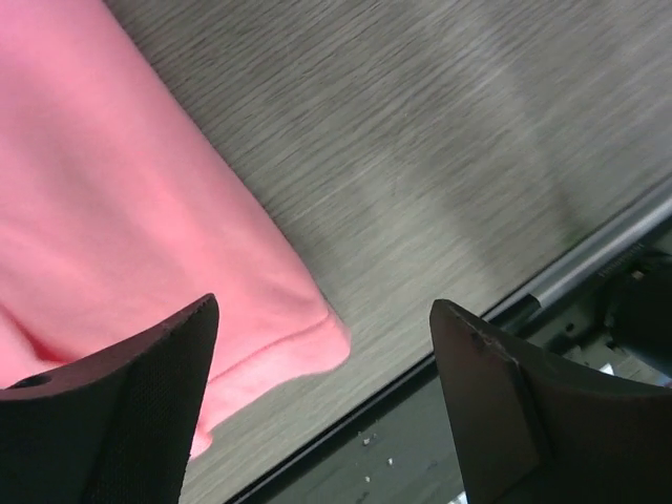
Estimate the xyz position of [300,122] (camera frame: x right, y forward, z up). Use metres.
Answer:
(-0.015, 0.176, 0.056)

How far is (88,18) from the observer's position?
14.2cm

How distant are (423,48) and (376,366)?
0.540ft

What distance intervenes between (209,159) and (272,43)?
52 mm

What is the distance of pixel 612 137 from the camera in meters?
0.227

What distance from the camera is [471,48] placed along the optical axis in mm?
186

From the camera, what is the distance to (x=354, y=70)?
0.174m

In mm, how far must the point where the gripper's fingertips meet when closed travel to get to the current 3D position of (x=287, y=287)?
49

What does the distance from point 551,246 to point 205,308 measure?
203mm

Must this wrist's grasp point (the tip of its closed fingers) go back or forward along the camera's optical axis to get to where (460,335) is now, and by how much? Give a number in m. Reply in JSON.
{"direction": "back", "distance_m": 0.033}

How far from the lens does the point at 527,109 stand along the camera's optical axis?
0.673 ft

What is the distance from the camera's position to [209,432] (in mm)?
213

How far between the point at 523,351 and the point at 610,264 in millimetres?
208

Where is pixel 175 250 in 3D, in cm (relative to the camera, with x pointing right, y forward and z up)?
(-7.0, 17.9, 0.2)

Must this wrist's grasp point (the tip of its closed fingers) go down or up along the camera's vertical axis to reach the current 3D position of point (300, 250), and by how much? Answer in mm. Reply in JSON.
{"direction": "up", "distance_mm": 20}

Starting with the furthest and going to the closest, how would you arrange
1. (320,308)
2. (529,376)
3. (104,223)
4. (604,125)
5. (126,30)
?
(604,125) > (320,308) > (104,223) > (126,30) > (529,376)

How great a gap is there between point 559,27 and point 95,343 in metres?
0.261

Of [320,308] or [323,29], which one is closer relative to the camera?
[323,29]

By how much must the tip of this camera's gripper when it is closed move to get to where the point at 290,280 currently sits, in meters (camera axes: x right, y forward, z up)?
(-0.018, 0.044, 0.006)

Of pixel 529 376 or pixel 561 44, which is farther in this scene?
pixel 561 44

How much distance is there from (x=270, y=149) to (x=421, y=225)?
0.085m

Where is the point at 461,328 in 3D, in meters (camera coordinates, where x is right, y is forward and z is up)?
(0.035, 0.115, -0.021)

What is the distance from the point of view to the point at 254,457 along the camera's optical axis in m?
0.232

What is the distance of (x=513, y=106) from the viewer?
0.202 metres

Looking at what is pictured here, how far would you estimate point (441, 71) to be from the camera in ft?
0.609

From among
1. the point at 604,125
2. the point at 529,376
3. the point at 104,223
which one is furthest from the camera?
the point at 604,125
